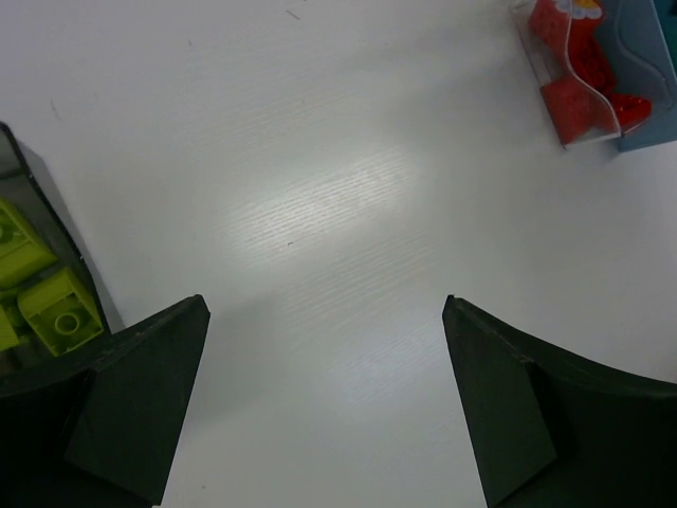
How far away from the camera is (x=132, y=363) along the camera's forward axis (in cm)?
9.8

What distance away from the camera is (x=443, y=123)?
375 millimetres

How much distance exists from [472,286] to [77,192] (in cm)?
32.6

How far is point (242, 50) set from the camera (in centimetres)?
31.4

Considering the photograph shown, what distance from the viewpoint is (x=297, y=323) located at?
32.8 centimetres

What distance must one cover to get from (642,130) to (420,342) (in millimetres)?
322

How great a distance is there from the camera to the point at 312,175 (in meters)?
0.332

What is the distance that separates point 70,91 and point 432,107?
0.921ft

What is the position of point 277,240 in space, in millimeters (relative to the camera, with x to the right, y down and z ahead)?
(-50, -11, 323)

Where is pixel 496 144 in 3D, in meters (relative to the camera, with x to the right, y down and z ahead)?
(0.148, -0.105, 0.395)

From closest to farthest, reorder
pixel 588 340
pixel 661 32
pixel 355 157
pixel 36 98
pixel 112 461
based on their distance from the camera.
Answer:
pixel 112 461, pixel 36 98, pixel 355 157, pixel 661 32, pixel 588 340

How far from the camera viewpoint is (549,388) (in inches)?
2.94

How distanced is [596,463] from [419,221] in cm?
31.0

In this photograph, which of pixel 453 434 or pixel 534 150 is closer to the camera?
pixel 453 434

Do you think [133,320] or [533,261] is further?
[533,261]

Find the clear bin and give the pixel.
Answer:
(592,101)

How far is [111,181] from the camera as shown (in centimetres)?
28.4

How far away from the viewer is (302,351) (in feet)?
1.079
